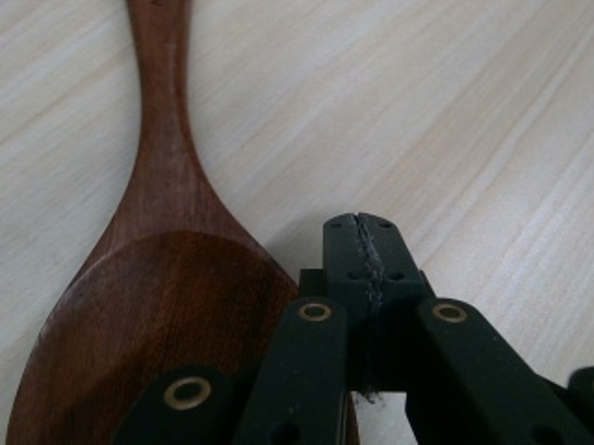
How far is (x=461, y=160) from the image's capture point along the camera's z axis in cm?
13.2

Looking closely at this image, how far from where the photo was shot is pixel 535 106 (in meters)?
0.14

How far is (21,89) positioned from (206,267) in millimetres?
82

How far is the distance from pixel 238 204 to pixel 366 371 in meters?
0.06

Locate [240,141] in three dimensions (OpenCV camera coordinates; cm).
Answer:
(-1.7, -2.5, 12.5)

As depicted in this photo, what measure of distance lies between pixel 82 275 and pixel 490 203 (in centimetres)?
11.9

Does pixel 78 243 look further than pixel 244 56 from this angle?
No

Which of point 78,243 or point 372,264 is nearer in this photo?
point 372,264

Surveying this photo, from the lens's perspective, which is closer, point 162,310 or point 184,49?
point 162,310

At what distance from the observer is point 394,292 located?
0.07m

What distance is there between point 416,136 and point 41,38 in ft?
0.39

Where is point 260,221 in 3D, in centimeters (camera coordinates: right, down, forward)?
(-1.0, 0.0, 11.9)

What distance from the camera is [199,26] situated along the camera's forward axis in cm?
13.3

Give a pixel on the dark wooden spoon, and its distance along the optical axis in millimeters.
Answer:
[160, 306], 89 millimeters

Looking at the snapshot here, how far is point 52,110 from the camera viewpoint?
0.12m

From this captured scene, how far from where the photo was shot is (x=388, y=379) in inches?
3.11

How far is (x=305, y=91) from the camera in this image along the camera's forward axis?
0.432ft

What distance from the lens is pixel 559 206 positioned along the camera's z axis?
5.22 inches
